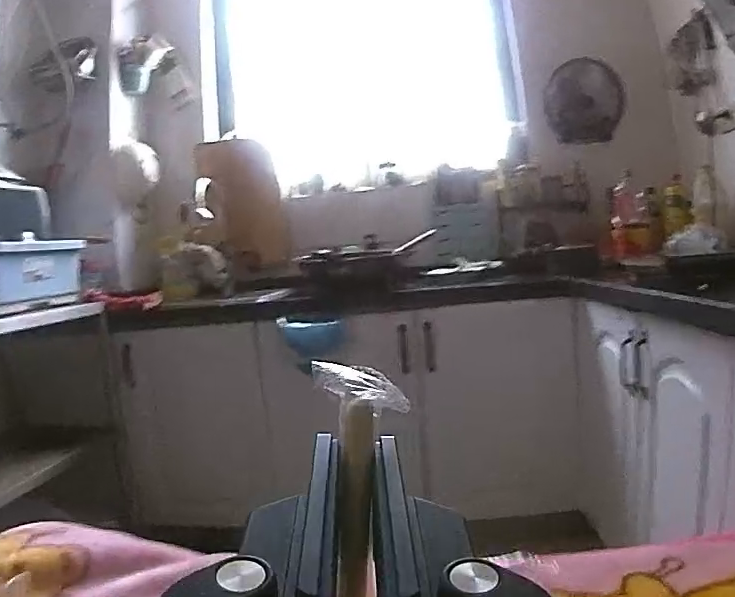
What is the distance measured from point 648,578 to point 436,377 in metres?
1.144

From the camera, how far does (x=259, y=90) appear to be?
87.57 inches

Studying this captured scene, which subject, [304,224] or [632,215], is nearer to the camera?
[632,215]

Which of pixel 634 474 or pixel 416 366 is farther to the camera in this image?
pixel 416 366

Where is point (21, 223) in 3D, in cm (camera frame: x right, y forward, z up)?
(-96.0, 150.6, 21.1)

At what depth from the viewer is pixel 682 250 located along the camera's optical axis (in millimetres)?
1525

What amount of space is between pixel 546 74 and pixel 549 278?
88.9 centimetres

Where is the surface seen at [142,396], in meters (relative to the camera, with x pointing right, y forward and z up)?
(-0.629, 1.626, -0.274)

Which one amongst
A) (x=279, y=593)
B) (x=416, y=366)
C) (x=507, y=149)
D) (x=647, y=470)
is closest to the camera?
(x=279, y=593)

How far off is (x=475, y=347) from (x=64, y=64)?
151.9 centimetres

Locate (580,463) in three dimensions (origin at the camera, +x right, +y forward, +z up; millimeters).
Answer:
(568, 1527, -437)

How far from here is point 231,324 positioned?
5.221 feet

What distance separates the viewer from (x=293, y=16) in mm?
2204

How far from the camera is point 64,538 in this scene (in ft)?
1.674

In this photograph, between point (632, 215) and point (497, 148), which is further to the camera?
point (497, 148)

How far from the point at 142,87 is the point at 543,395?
5.499 feet

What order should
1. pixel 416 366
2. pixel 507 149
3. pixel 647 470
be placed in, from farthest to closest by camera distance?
pixel 507 149
pixel 416 366
pixel 647 470

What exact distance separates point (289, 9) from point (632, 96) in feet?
4.371

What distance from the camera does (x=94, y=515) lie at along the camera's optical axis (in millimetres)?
1492

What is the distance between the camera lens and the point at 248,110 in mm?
2230

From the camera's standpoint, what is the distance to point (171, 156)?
83.51 inches

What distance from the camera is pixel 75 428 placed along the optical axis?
159.6 cm

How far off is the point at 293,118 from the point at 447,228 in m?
0.714
